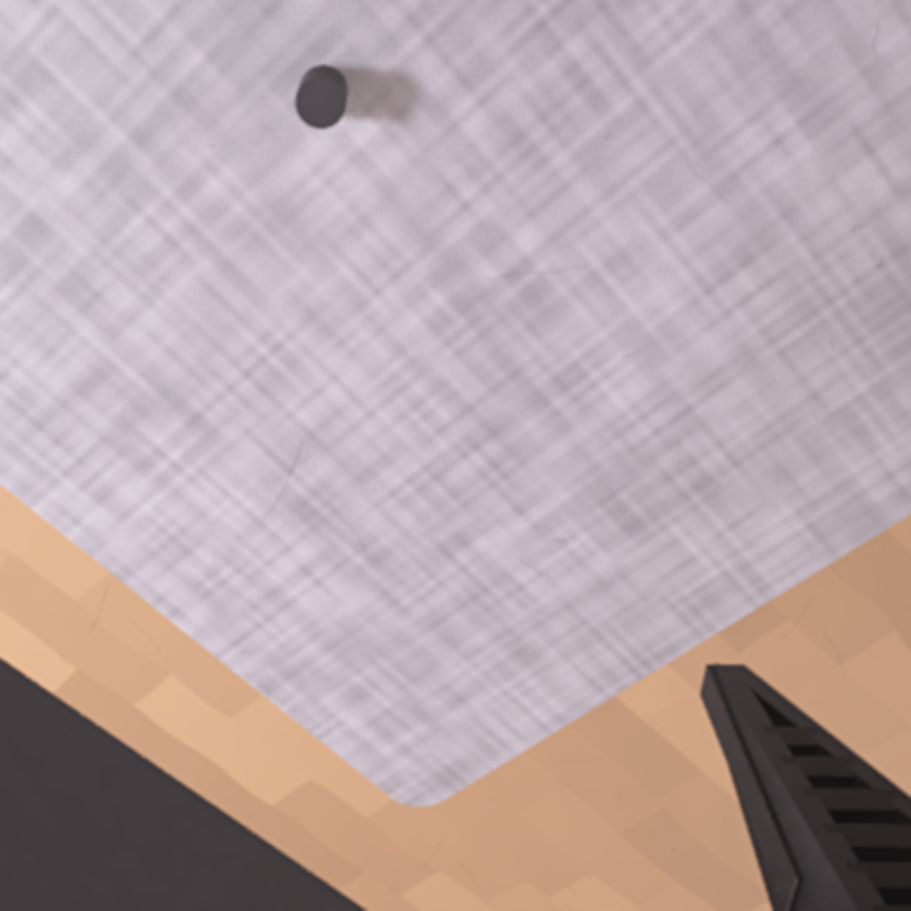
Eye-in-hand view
### My hand camera: how far up or down to the cap at pixel (321,97) from my aim, in centimetres?
Up by 1.1 centimeters

### Compute the distance from the fingertips to the spot at pixel (720,279).
A) 20.5 centimeters
B) 31.1 centimeters
C) 13.5 centimeters
B) 31.1 centimeters

### Tell me the along-axis distance from the gripper's tips to the cap at pixel (321,97).
A) 99.1 centimeters
B) 25.6 centimeters
C) 50.4 centimeters
B) 25.6 centimeters

